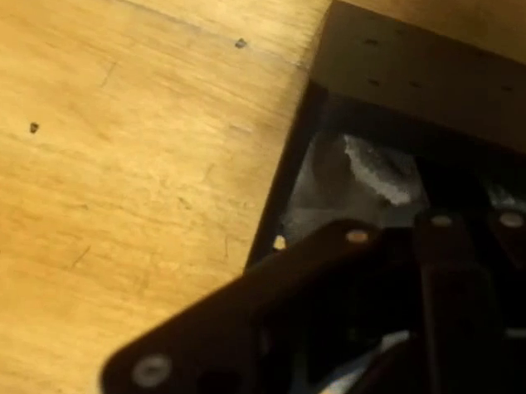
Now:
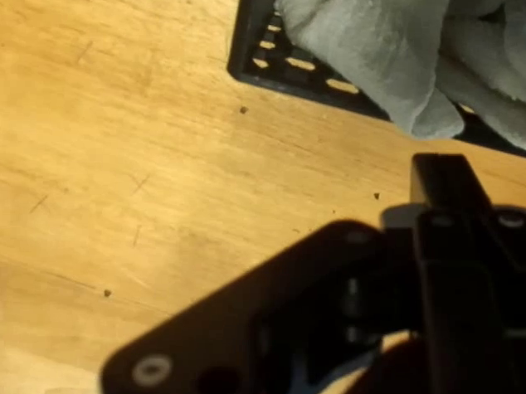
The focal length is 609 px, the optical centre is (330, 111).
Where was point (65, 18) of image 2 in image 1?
[64, 225]
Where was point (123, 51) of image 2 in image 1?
[121, 255]
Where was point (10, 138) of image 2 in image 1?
[3, 341]
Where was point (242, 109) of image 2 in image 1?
hidden
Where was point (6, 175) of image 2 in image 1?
out of view
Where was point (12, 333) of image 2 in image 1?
out of view
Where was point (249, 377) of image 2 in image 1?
on the gripper
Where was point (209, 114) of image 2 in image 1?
hidden
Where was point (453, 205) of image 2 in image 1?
on the gripper
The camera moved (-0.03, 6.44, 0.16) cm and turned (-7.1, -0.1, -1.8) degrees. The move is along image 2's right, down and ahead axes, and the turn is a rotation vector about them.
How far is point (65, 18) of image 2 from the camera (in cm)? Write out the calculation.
In image 1: (64, 225)
Lens distortion: small
Without the rotation = (64, 225) rotated by (7.1, 0.1, 1.8) degrees = (67, 140)
Parallax in y = 140 - 18 = 122 px
Pixels from centre = 140 - 111 = 29 px
Depth = (focal length * move down - pixels from centre * move ahead) / parallax = (609 * 6.44 - 29 * 0.16) / 122 = (3921.96 - 4.64) / 122 = 3917.32 / 122 = 32.1 cm
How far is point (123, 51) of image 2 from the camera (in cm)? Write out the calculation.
In image 1: (121, 255)
Lens distortion: small
Without the rotation = (121, 255) rotated by (7.1, 0.1, 1.8) degrees = (123, 171)
Parallax in y = 171 - 51 = 120 px
Pixels from centre = 171 - 111 = 60 px
Depth = (focal length * move down - pixels from centre * move ahead) / parallax = (609 * 6.44 - 60 * 0.16) / 120 = (3921.96 - 9.6) / 120 = 3912.36 / 120 = 32.6 cm
